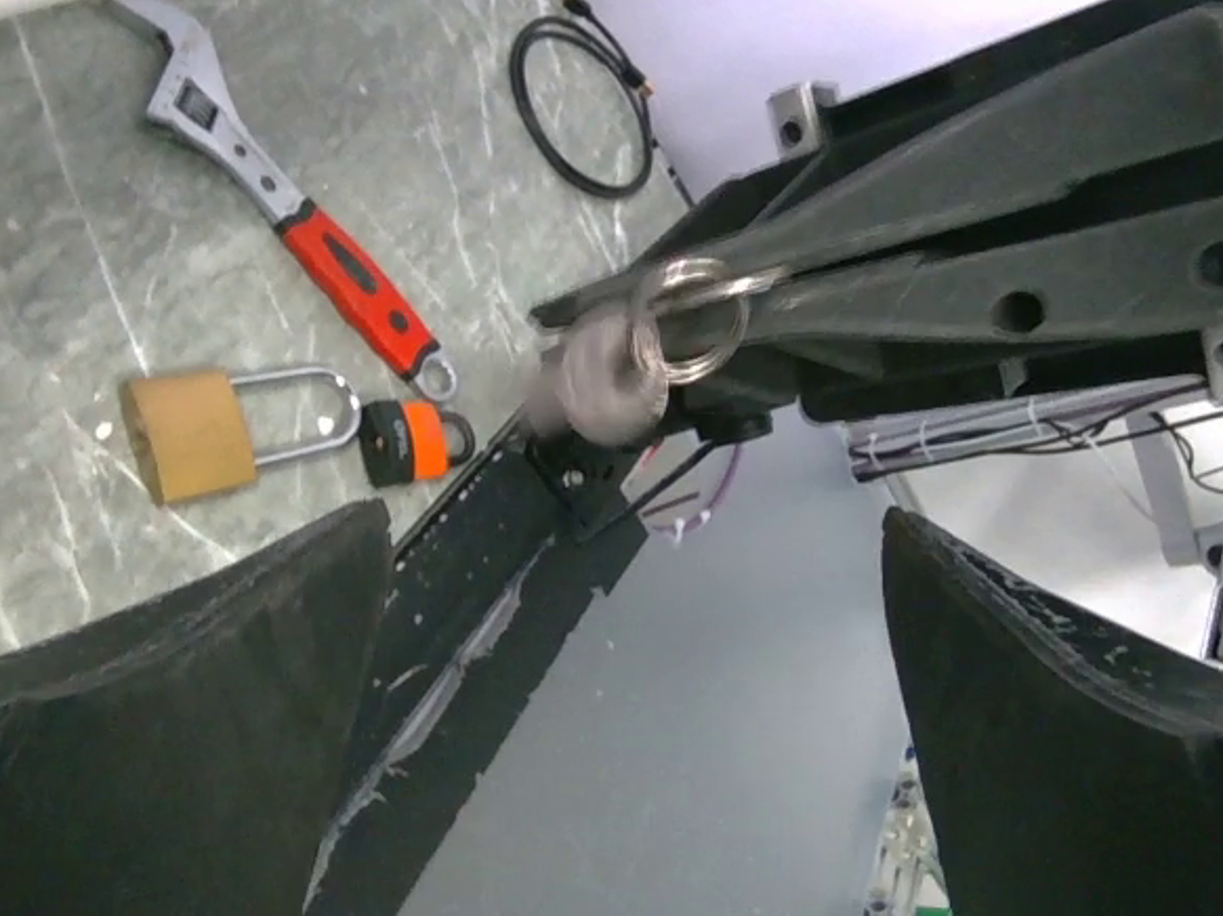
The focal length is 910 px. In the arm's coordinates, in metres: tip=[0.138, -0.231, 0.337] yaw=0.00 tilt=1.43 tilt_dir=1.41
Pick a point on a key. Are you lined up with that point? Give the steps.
Key: pixel (606, 383)
Spot straight below the gripper: (6, 711)
Error right in the image ≈ -0.010 m (measured parallel to the ground, though from here the point appears right of the landing spot)
Error up in the image ≈ 0.022 m
Image right, in the arm's axes = (cos(yaw), sin(yaw)) = (cos(0.00), sin(0.00)) = (1.000, 0.000)
Image up, in the arm's axes = (-sin(yaw), cos(yaw)) = (0.000, 1.000)
Move = error right · image right + error up · image up = -0.010 · (1.000, 0.000) + 0.022 · (0.000, 1.000) = (-0.010, 0.022) m
New position = tip + move = (0.138, -0.231) + (-0.010, 0.022) = (0.128, -0.209) m
Distance to move = √((-0.010)² + 0.022²) = 0.024 m
Lined up (within 0.02 m)? 0.024 ≥ 0.02, so no
